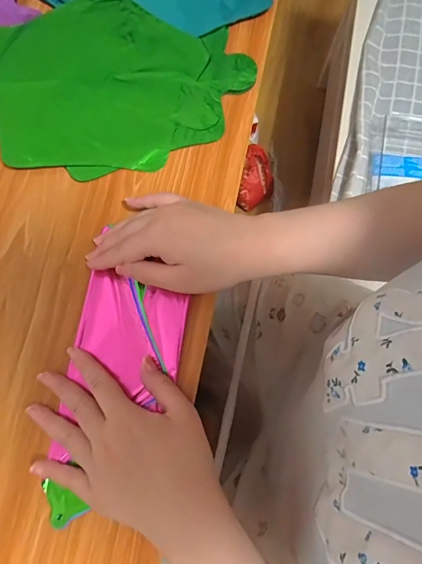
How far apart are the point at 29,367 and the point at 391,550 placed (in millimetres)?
297

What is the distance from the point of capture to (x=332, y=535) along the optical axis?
245mm

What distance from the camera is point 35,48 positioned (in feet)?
1.35

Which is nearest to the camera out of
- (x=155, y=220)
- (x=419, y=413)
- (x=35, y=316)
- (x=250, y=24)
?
(x=419, y=413)

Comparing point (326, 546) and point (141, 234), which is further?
point (141, 234)

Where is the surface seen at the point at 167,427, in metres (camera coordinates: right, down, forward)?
(-0.033, 0.111, 0.286)

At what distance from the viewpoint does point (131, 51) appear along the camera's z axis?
1.360 feet

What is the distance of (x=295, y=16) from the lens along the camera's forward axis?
56.38 inches

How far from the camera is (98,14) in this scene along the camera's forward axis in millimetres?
425

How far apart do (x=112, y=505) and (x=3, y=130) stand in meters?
0.37

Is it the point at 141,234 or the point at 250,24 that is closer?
the point at 141,234

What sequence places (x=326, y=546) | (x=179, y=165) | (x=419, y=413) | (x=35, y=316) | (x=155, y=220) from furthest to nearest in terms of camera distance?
(x=179, y=165) → (x=35, y=316) → (x=155, y=220) → (x=326, y=546) → (x=419, y=413)

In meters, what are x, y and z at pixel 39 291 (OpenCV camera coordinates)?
(-0.164, 0.009, 0.355)

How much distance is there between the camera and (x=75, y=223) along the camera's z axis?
37.3 centimetres

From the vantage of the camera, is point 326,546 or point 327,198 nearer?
point 326,546

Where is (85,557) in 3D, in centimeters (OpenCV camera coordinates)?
(-10.0, 21.9, 29.7)

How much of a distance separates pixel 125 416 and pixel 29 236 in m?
0.20

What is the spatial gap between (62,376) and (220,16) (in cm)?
43.3

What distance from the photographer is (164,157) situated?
0.39 meters

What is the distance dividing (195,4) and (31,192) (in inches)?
11.88

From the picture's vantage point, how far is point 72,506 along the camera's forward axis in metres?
0.30

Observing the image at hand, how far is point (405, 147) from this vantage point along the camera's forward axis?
0.81 metres

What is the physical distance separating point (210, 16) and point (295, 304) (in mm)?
383
